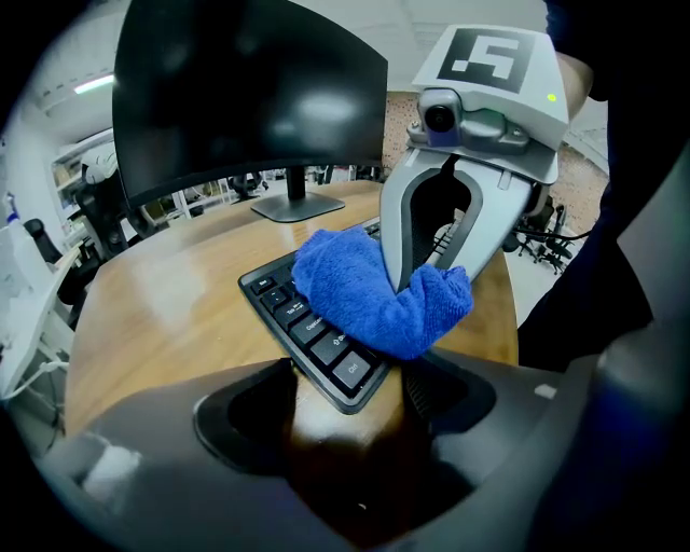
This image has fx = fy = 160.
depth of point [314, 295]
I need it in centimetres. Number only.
11.2
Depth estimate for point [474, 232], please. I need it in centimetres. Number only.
9.2
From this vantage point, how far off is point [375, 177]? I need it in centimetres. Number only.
263.5
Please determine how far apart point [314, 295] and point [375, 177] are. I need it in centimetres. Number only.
309.0
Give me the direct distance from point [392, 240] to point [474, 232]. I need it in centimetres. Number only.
5.8
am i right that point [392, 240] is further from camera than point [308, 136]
No.
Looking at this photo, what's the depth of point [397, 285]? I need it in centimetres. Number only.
10.7
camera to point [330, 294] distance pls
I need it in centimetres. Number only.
11.0
